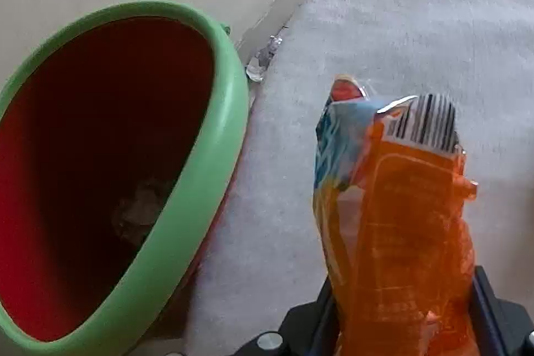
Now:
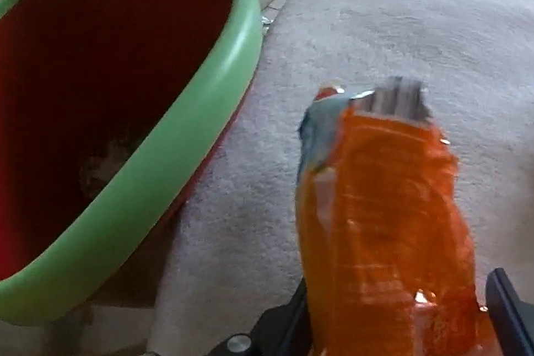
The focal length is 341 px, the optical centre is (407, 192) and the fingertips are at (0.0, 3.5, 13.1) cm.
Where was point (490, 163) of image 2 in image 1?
[478, 203]
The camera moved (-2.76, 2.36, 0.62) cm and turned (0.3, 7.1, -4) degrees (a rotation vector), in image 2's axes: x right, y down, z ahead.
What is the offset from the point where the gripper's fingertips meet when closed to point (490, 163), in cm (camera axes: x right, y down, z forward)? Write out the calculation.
In image 1: (478, 203)
Lens distortion: small
Corrected for the turn = (478, 203) rotated by (-0.3, -7.1, 4) degrees = (434, 208)
Parallax in x = 434 − 490 = -56 px
Pixels from centre = 434 − 407 = 27 px
Depth = (focal length × move right − pixels from centre × move ahead) ÷ parallax = (341 × (-2.76) − 27 × 0.62) ÷ (-56) = (-941.16 − 16.74) ÷ (-56) = -957.9 ÷ (-56) = 17.1 cm
Right of the camera = (x − centre x) × depth ÷ focal length = (490 − 407) × 17.1 ÷ 341 = 4.2 cm
Down from the camera = (y − centre y) × depth ÷ focal length = (163 − 192) × 17.1 ÷ 341 = -1.5 cm
From the fingertips = (right, down, depth) − fingertips = (4.2, -1.5, 17.1) − (0.0, 3.5, 13.1) = (4.2, -5.0, 4.0) cm
Would closing now pinch that exact spot? no
